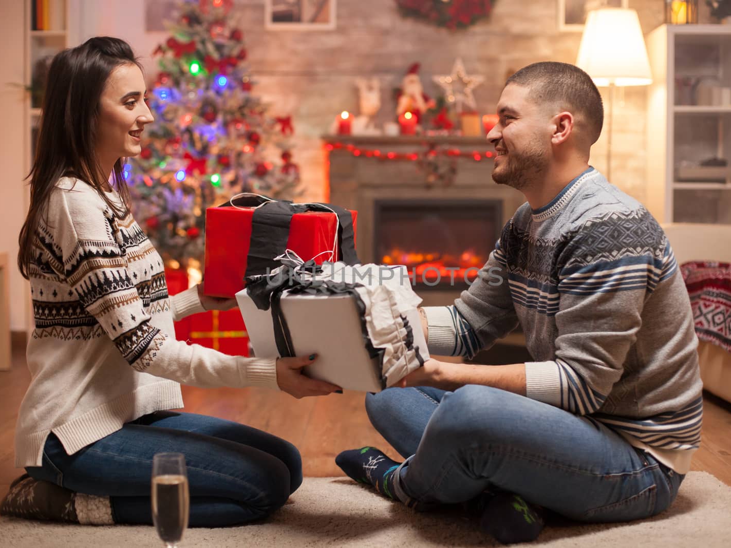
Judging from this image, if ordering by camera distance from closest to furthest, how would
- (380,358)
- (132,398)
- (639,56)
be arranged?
(380,358), (132,398), (639,56)

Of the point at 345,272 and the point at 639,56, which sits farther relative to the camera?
the point at 639,56

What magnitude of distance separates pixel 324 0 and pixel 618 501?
13.4 feet

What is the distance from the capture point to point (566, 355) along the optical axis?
141 centimetres

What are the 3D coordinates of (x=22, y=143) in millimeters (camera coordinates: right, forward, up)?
(-1972, 4452, 751)

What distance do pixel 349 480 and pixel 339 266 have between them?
29.7 inches

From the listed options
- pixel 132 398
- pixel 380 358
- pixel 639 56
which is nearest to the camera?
pixel 380 358

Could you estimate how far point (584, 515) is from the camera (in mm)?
1508

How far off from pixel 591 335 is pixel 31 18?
4077mm

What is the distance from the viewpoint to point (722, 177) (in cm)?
450

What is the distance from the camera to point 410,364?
1.42 m

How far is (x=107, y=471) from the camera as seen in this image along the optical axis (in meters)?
1.55

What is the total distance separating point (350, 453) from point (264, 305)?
66 centimetres

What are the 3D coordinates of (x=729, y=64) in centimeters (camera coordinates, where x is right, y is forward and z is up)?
(218, 453, 125)

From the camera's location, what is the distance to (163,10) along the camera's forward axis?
4.79 m

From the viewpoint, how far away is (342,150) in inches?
187

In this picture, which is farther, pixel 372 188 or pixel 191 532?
pixel 372 188

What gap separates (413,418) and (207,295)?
22.5 inches

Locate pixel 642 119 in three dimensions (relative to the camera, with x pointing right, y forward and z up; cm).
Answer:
(178, 488, 99)

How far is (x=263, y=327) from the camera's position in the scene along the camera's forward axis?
1.47 m

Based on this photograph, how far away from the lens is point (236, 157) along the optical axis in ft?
14.2

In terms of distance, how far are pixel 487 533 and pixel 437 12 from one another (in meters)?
3.96

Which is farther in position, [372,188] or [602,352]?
[372,188]
